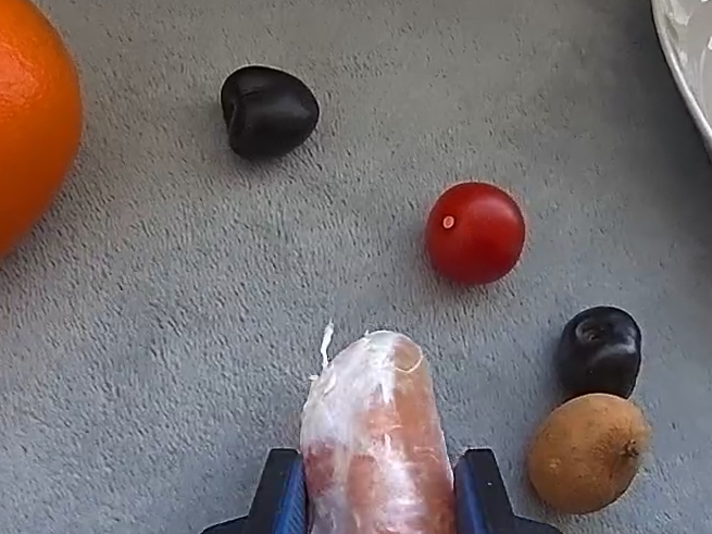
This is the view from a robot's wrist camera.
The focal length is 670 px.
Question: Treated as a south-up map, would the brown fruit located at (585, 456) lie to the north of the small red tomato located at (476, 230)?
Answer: yes

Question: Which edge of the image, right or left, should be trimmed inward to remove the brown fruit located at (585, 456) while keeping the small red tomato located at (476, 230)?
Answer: right

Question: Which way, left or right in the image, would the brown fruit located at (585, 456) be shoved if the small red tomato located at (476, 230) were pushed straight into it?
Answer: right

